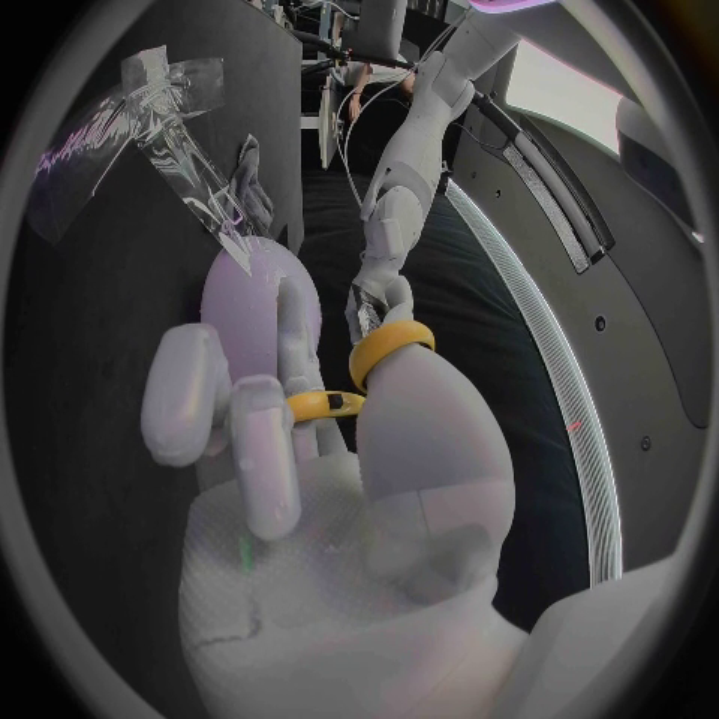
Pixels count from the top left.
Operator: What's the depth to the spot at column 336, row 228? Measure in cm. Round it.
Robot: 143 centimetres or so.
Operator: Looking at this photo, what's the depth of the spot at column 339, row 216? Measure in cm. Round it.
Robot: It's about 154 centimetres away.
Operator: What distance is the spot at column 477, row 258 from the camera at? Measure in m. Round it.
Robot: I'd estimate 1.58 metres.
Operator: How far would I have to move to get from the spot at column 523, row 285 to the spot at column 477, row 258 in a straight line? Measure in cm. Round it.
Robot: My estimate is 48 centimetres.
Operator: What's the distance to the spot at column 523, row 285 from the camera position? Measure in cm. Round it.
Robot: It's about 126 centimetres away.
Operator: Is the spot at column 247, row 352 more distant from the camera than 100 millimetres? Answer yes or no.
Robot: yes
